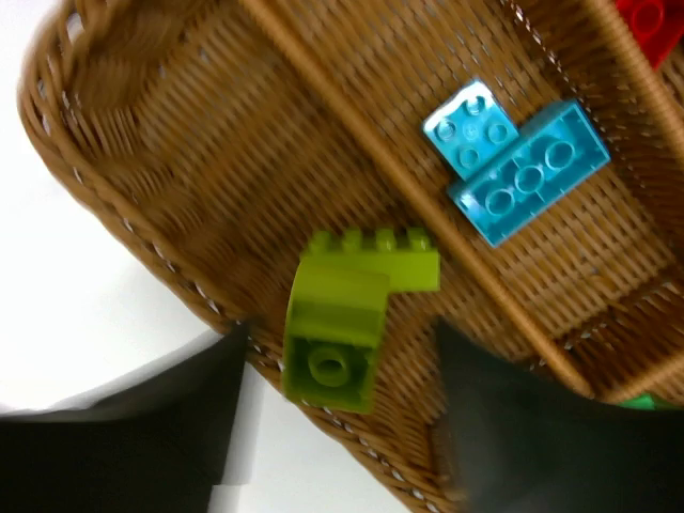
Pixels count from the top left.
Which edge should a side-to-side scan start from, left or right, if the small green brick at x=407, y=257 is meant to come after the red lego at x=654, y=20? Right.
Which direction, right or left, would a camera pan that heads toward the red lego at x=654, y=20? Right.
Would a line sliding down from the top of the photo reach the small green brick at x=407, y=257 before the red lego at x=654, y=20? No.
